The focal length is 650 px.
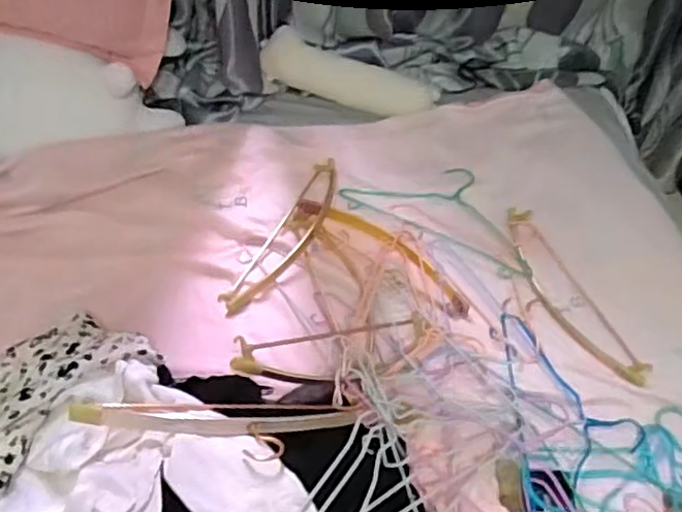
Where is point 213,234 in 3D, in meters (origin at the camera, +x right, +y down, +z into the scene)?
(-0.222, -0.037, 1.140)

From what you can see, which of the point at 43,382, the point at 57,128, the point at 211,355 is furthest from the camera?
the point at 57,128

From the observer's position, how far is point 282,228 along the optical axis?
3.847 feet

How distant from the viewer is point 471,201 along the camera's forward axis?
47.99 inches

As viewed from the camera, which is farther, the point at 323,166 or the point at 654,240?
the point at 323,166

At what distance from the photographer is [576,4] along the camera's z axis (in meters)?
1.450

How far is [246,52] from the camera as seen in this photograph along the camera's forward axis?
1.237 metres

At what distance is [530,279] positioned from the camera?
1.102 meters

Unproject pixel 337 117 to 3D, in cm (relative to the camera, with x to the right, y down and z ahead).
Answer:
(-0.7, -28.7, 135.1)

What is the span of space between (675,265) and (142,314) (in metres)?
0.863

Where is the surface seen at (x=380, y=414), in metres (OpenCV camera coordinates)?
(0.051, 0.201, 0.830)

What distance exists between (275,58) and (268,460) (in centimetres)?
87.6

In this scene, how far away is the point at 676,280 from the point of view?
105.7 centimetres

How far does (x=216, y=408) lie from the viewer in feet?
2.732

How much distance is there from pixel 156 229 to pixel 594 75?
3.253ft

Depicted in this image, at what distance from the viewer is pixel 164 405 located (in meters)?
0.811

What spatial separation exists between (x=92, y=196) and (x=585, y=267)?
0.898 meters

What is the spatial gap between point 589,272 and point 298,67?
0.699m

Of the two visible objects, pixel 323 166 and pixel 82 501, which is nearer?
pixel 82 501

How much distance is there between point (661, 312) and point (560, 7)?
2.503 feet

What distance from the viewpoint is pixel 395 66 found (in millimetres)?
1398

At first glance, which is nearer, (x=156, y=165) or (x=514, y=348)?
(x=514, y=348)

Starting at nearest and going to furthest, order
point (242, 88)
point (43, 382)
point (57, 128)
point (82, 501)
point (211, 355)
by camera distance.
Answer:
point (82, 501) → point (43, 382) → point (211, 355) → point (57, 128) → point (242, 88)
